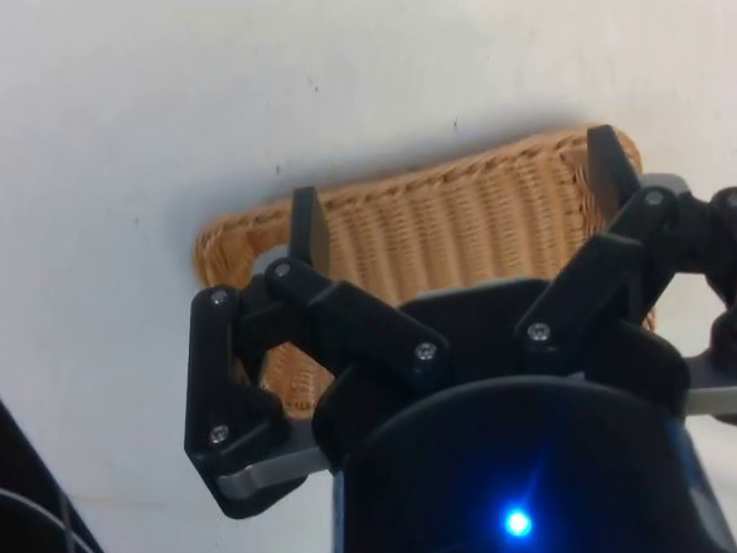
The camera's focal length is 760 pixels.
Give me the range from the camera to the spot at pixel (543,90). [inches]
~19.8 in
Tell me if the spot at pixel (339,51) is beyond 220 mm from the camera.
Yes
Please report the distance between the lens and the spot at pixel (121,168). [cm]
~53.6 cm
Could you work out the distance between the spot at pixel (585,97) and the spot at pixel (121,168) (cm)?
~31.8 cm
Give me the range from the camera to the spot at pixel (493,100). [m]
~0.508 m
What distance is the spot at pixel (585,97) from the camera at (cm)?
~50.7 cm
